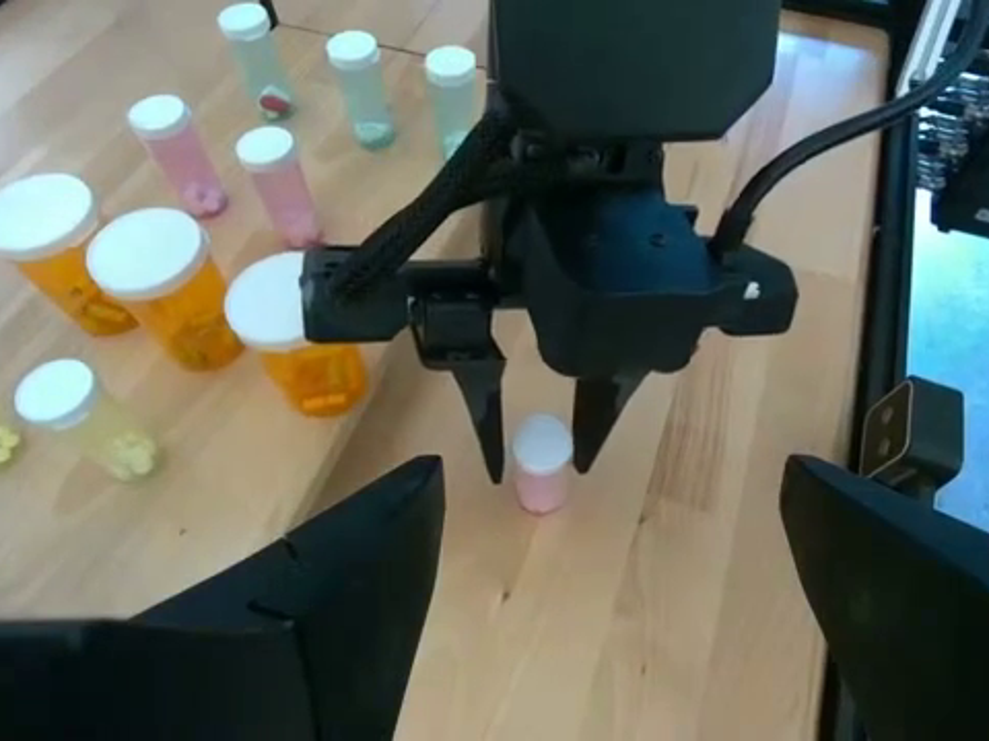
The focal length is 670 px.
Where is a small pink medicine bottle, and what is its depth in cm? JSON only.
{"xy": [540, 462], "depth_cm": 28.1}
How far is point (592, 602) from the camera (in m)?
0.310
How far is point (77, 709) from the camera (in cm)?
3.7
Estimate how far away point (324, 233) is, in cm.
37.0
